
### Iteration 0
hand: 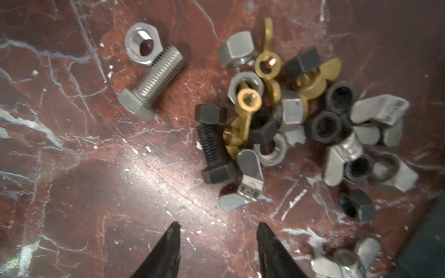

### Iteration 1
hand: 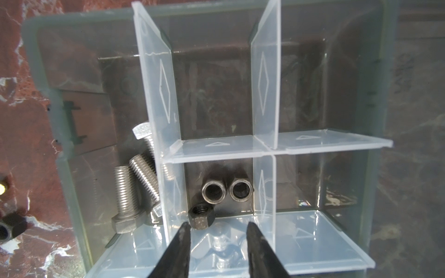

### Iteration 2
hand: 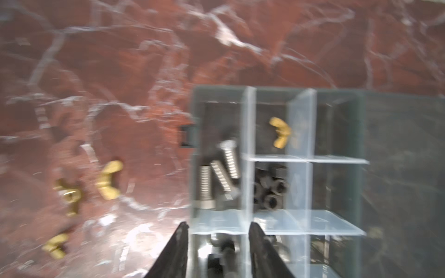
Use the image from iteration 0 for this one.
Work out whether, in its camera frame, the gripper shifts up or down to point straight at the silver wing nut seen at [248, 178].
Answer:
Per the wrist feed, pointing the jaws at the silver wing nut seen at [248, 178] needs a move up.
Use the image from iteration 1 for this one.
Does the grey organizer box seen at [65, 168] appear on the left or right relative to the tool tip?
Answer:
With respect to the fingers, the grey organizer box seen at [65, 168] is located on the left.
